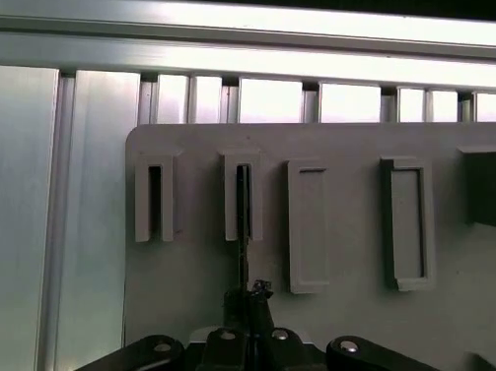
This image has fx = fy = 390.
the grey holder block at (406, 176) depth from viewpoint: 177 mm
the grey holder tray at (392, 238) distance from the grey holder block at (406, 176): 29 mm
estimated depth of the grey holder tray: 175 mm
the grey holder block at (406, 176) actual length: 59 mm
